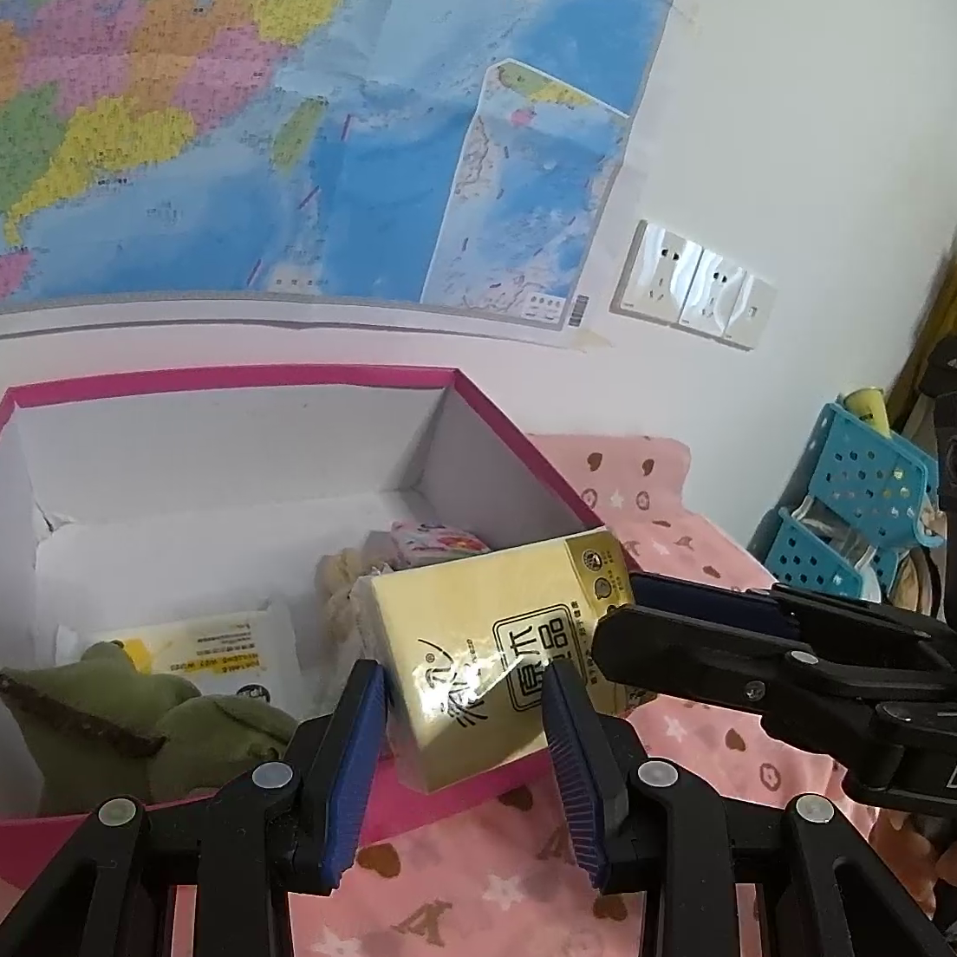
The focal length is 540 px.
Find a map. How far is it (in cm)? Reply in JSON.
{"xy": [389, 116], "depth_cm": 23.0}
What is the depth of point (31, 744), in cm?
11.9
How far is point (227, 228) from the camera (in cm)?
23.4
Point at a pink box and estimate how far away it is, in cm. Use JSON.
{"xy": [120, 500], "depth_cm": 27.2}
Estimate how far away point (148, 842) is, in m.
0.061
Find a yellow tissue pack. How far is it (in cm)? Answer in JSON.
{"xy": [466, 637], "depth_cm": 12.2}
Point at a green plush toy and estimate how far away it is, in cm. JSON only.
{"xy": [106, 731], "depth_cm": 13.4}
